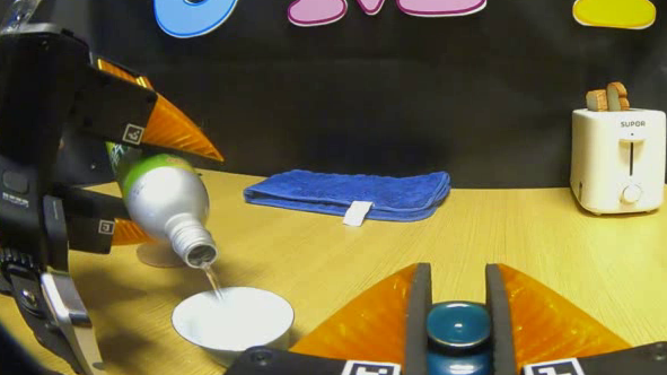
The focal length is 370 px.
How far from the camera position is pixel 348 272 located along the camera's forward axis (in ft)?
1.329

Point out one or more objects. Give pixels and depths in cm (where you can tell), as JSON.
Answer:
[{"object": "teacup lid", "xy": [458, 338], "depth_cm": 10.0}, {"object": "toaster", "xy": [620, 159], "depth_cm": 38.7}, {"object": "tipped water bottle", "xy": [166, 199]}, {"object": "folded towel", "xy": [350, 193], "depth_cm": 67.9}]

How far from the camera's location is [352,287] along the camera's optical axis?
0.368 metres

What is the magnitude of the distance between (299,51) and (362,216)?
0.406 m

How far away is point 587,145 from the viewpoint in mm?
442

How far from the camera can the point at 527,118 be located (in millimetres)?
596

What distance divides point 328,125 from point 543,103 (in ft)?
1.457

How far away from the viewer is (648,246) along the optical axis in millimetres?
309

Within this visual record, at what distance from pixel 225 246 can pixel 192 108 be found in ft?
1.834

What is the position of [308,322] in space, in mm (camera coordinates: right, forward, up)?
(-31, 303, -135)

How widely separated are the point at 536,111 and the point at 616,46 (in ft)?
0.705

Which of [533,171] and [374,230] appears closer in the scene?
[374,230]

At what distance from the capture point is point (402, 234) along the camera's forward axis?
0.512 m

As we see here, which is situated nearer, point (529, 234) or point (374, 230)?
point (529, 234)

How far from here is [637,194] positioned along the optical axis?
0.380 m

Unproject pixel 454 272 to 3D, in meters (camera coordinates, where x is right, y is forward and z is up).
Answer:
(0.124, 0.373, -0.110)

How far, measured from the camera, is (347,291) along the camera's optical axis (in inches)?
14.09

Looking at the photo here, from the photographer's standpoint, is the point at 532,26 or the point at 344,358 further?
the point at 532,26
